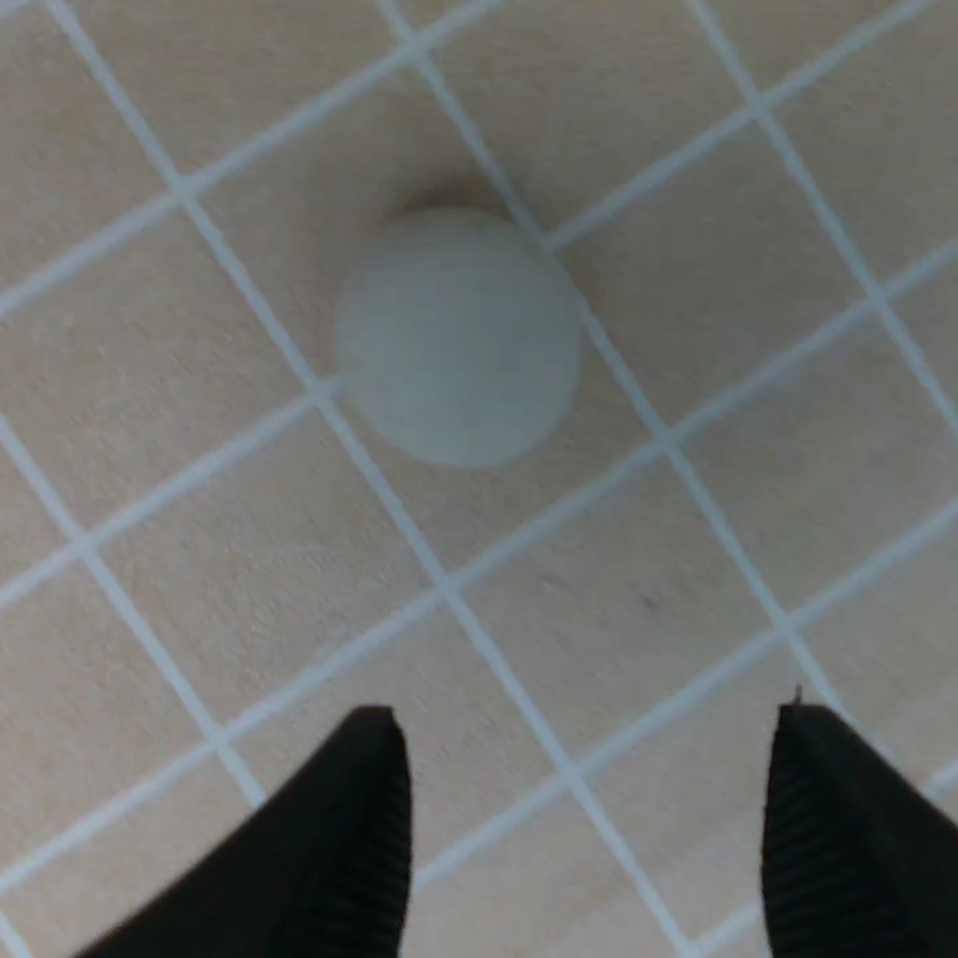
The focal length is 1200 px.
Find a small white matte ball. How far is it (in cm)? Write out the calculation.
Position in the image: (461, 308)
Endpoints: (365, 258), (555, 424)
Size in the image = √((555 - 365)² + (424 - 258)²) = 252 px
Physical size ≈ 4.4 cm
Depth = focal length · physical size / size in the image = 1200 · 4.4 / 252 = 21.0 cm
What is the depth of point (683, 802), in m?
0.218
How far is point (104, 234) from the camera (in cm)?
20.4
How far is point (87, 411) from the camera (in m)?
0.205
